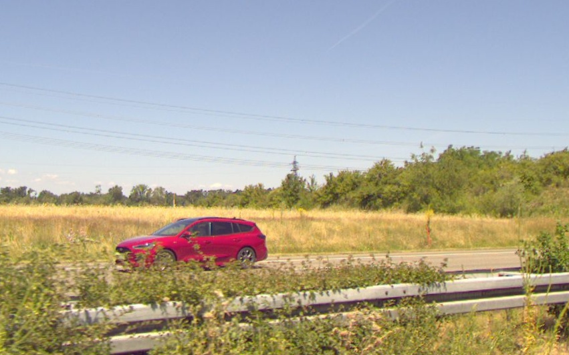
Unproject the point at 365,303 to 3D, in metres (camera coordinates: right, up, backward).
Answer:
(0.63, -0.99, -5.51)

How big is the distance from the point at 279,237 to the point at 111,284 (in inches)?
615

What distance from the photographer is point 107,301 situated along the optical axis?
3995 mm

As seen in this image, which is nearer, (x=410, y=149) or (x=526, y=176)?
(x=526, y=176)

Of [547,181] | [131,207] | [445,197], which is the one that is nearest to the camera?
[131,207]

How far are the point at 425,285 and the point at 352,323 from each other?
37.7 inches

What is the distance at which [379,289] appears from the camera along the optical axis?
5.71 meters

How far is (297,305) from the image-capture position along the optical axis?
518cm

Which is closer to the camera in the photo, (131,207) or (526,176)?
(131,207)

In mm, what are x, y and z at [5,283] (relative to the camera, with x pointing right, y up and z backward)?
(-1689, -618, -3766)

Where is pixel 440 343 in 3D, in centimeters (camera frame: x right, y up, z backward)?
(122, -129, -553)

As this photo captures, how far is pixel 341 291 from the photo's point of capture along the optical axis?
5.44 meters

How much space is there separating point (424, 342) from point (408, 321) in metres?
0.53

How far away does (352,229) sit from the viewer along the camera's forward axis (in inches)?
1422

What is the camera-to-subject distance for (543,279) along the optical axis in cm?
735

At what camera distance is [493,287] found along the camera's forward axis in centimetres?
683

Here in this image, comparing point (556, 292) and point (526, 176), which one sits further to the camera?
point (526, 176)

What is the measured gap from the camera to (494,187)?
216ft

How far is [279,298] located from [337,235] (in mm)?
29021

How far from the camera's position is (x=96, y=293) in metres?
4.22

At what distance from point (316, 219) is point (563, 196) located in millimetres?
36474

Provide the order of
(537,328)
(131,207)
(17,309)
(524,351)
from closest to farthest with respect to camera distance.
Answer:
(17,309)
(524,351)
(537,328)
(131,207)

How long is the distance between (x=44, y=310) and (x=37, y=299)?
15cm
